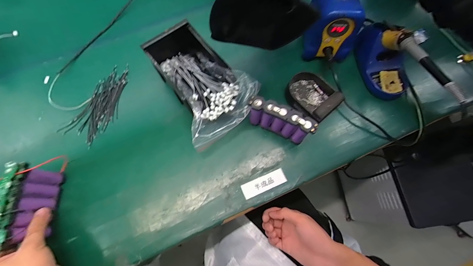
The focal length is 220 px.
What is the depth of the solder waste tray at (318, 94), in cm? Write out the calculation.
Edges: (291, 79), (332, 111)
Real size ~ 10.4 cm
Apparent size = sqrt((332 - 291)**2 + (111 - 79)**2) = 52 px
Distance from the camera = focal length * real size / apparent size = 220 * 10.4 / 52 = 44.0 cm
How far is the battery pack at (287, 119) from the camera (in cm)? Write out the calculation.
Edges: (248, 102), (315, 132)
Real size ~ 12.9 cm
Apparent size = sqrt((315 - 248)**2 + (132 - 102)**2) = 73 px
Distance from the camera = focal length * real size / apparent size = 220 * 12.9 / 73 = 38.9 cm
